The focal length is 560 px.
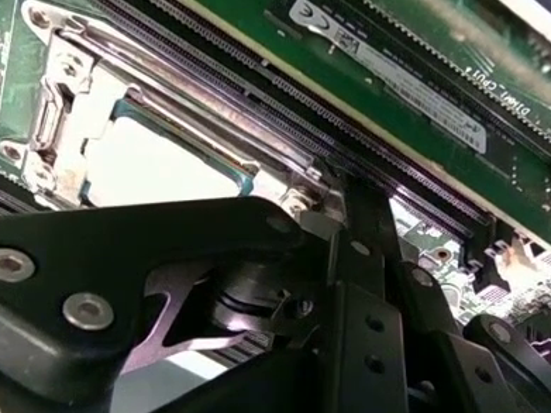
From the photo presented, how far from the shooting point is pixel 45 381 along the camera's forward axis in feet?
0.236

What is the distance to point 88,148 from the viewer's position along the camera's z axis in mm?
170

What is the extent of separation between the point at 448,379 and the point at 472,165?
43 millimetres

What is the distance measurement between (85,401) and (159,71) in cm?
9.5

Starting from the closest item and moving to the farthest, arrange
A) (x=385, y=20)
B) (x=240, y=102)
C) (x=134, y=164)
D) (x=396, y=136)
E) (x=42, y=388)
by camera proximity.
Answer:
1. (x=42, y=388)
2. (x=396, y=136)
3. (x=385, y=20)
4. (x=240, y=102)
5. (x=134, y=164)

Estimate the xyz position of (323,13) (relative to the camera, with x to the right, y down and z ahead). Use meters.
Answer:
(0.010, -0.038, 0.112)

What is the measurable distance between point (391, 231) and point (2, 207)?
13.6 centimetres

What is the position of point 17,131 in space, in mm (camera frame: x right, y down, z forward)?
(-81, -23, 183)

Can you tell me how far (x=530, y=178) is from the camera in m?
0.119

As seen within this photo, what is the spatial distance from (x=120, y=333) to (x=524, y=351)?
8.6 centimetres

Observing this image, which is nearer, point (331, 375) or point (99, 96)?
point (331, 375)

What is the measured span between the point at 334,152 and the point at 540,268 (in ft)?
0.196

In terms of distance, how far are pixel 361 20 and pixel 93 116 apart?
8.0 centimetres

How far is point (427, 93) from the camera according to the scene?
115mm

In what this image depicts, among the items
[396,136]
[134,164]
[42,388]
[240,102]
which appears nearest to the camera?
[42,388]

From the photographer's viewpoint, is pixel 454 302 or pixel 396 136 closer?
pixel 396 136

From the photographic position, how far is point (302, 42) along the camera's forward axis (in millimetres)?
104

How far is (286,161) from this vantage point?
0.156 m

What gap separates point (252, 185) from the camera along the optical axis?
0.160 metres

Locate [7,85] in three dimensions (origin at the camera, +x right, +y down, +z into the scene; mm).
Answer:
(-78, -35, 171)

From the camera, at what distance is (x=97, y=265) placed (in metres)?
0.084

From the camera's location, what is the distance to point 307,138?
14.7 cm
